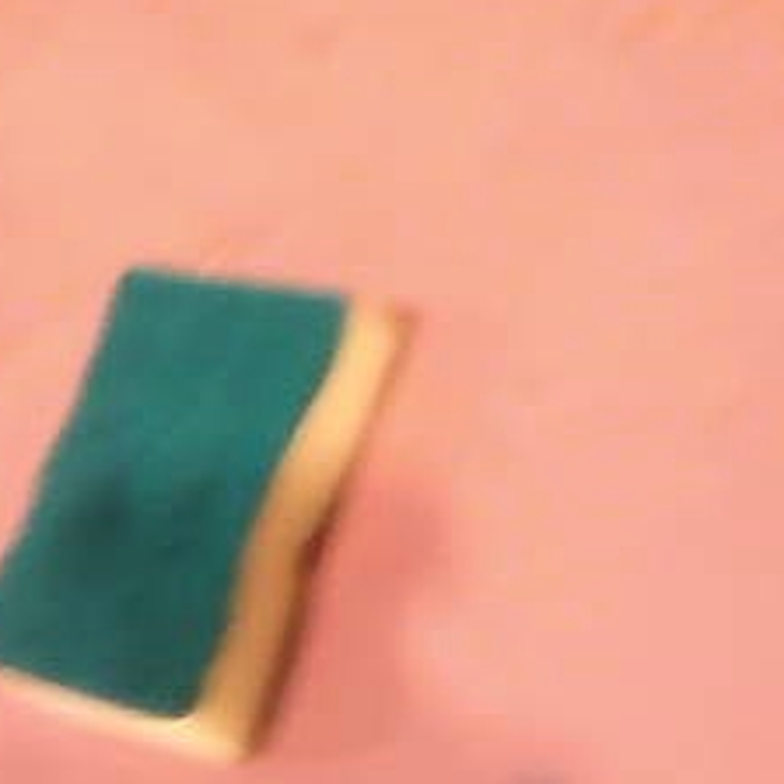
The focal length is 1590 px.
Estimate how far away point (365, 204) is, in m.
0.417
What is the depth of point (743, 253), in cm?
36.0
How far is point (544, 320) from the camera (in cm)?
37.2
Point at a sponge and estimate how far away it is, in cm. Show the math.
Location: (141, 603)
Opposite edges: (99, 717), (252, 284)
Span in pixels = √((252 − 99)² + (717 − 284)²) = 459 px
True span ≈ 10.2 cm
Distance = focal length × true span ÷ span in pixels = 1590 × 10.2 ÷ 459 = 35.3 cm
